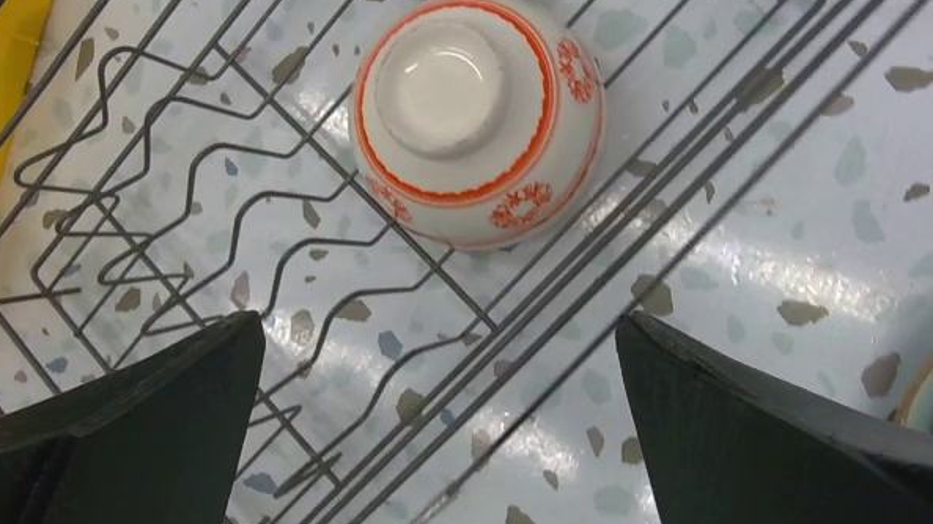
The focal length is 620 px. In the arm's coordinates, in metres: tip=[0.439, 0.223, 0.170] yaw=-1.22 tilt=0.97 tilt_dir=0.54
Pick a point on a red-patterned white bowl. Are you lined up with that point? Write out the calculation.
Red-patterned white bowl: pixel (477, 123)
Where the gripper would land if lowered vertically: (521, 309)
Offset right in the picture ≈ -0.003 m
Offset up in the picture ≈ 0.067 m
Picture right, in the arm's axes = (cos(yaw), sin(yaw)) = (cos(-1.22), sin(-1.22)) = (0.344, -0.939)
Picture up, in the arm's axes = (-sin(yaw), cos(yaw)) = (0.939, 0.344)
Move = offset right × picture right + offset up × picture up = -0.003 × (0.344, -0.939) + 0.067 × (0.939, 0.344) = (0.062, 0.026) m
New position = tip + move = (0.439, 0.223) + (0.062, 0.026) = (0.501, 0.249) m
Length of the move = √(0.062² + 0.026²) = 0.067 m
Lined up (within 0.02 m)? 0.067 ≥ 0.02, so no
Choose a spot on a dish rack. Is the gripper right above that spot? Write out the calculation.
Dish rack: pixel (206, 104)
Where the gripper would land if lowered vertically: (521, 309)
Offset right in the picture ≈ -0.172 m
Offset up in the picture ≈ 0.112 m
Picture right, in the arm's axes = (cos(yaw), sin(yaw)) = (cos(-1.22), sin(-1.22)) = (0.344, -0.939)
Picture up, in the arm's axes = (-sin(yaw), cos(yaw)) = (0.939, 0.344)
Move = offset right × picture right + offset up × picture up = -0.172 × (0.344, -0.939) + 0.112 × (0.939, 0.344) = (0.046, 0.200) m
New position = tip + move = (0.439, 0.223) + (0.046, 0.200) = (0.485, 0.423) m
Length of the move = √(0.046² + 0.200²) = 0.205 m
Lined up (within 0.02 m)? 0.205 ≥ 0.02, so no
